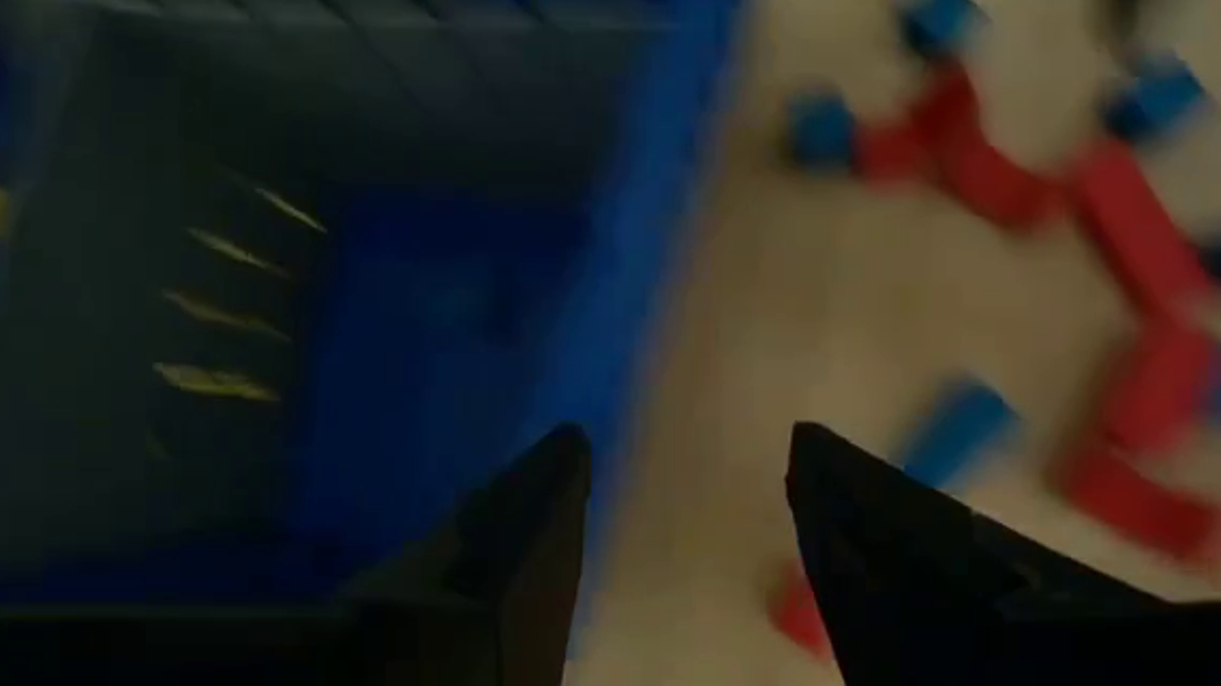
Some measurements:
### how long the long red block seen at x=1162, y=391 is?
6.5 centimetres

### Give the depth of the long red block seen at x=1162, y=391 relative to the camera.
30.2 centimetres

